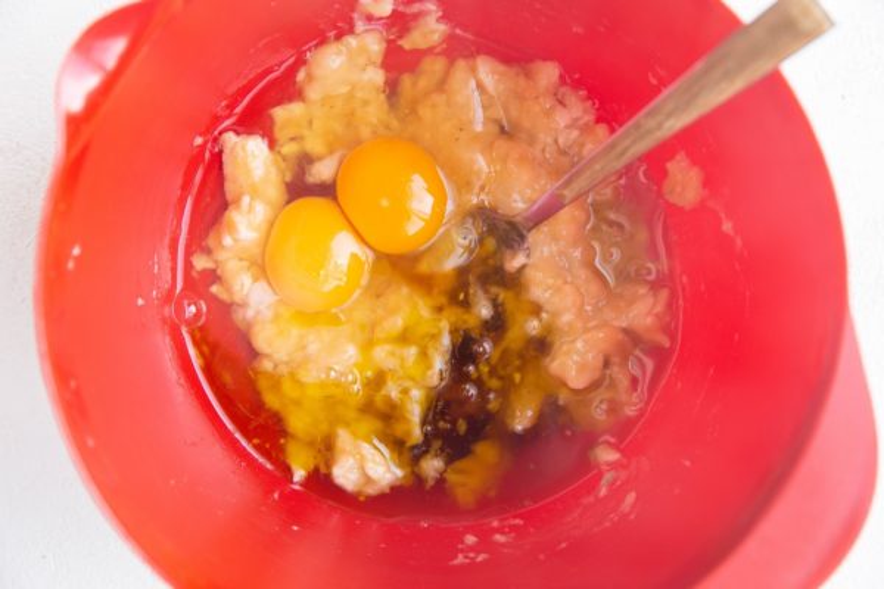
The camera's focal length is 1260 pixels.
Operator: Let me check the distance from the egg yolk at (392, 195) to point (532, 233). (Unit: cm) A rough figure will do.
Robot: It comes to 5 cm.
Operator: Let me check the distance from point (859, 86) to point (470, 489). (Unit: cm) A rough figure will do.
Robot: It comes to 19 cm.
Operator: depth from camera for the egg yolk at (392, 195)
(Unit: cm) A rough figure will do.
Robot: That's 41 cm.
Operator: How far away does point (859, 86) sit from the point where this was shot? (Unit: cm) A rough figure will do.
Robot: Roughly 41 cm from the viewpoint.
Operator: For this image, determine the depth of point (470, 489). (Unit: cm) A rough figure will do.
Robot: Around 43 cm.
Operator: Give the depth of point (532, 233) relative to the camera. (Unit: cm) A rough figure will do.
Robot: It's about 42 cm away.
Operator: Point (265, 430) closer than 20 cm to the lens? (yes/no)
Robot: No.
